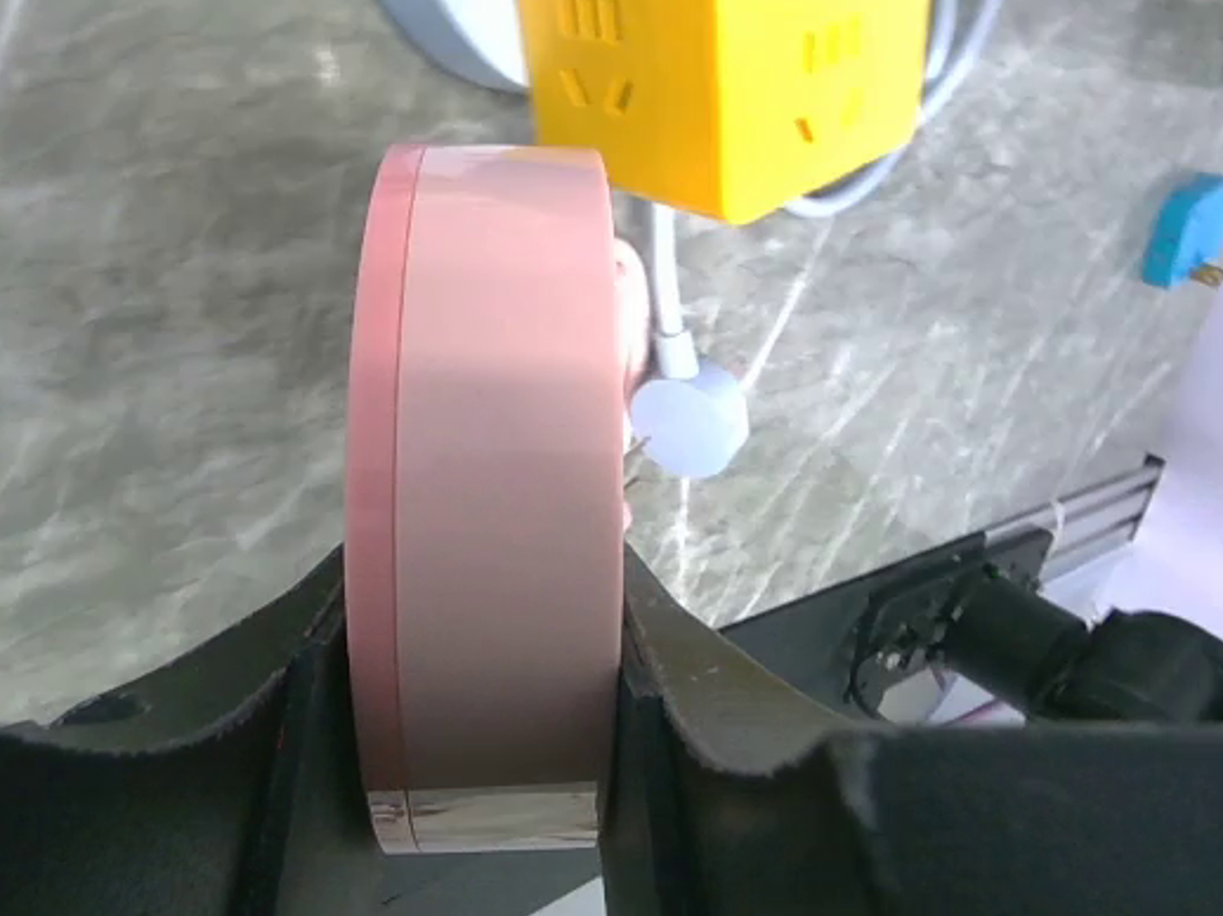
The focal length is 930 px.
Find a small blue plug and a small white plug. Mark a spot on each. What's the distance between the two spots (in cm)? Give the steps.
Small blue plug: at (1195, 227), depth ~ 51.8 cm
Small white plug: at (688, 421), depth ~ 28.8 cm
Gap across the image ~ 34.6 cm
Depth gap = 51.8 - 28.8 = 23.0 cm
Distance = sqrt(gap across the image**2 + depth gap**2) = sqrt(34.6**2 + 23.0**2) = 41.5 cm
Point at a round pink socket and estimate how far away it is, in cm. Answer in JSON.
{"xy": [492, 499], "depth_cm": 9.5}
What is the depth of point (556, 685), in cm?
9.8
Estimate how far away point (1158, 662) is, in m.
0.441
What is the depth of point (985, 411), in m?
0.482
